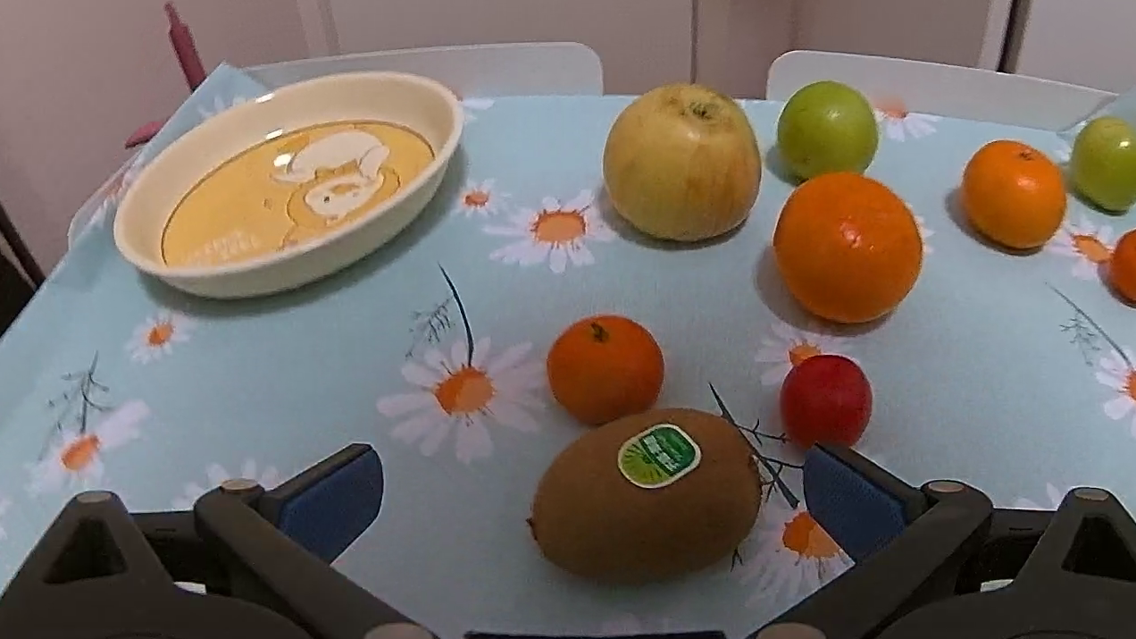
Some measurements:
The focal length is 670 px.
Operator: Packing a shelf left to right in the order shown in the photo, does the kiwi go in before or after the red cherry tomato at column 826, row 400?
Robot: before
Operator: Rebuilding this photo as paper cutout layers, should the green fruit at column 828, row 130 be placed behind the red cherry tomato at column 826, row 400?
Robot: yes
Operator: If the red cherry tomato at column 826, row 400 and the small mandarin at column 604, row 366 swapped places, which way would the red cherry tomato at column 826, row 400 have to move across the image, right or left?
Robot: left
Operator: With +z pointing forward from the camera, does the kiwi have the lesser z coordinate compared with the yellow apple?
Robot: yes
Operator: With image x growing to the right, if the target is the small mandarin at column 604, row 366 and the gripper is at the green fruit at column 828, row 130, is the error (target x minus gripper x) positive or negative?
Robot: negative
Operator: Scanning the photo from top to bottom, do you reach the green fruit at column 828, row 130 after the small mandarin at column 604, row 366?
Robot: no
